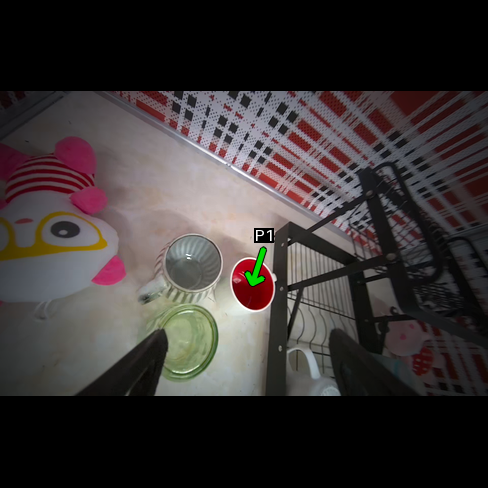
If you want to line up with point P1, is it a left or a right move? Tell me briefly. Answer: Right, that's it.
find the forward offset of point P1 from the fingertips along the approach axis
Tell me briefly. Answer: About 20.0 centimetres.
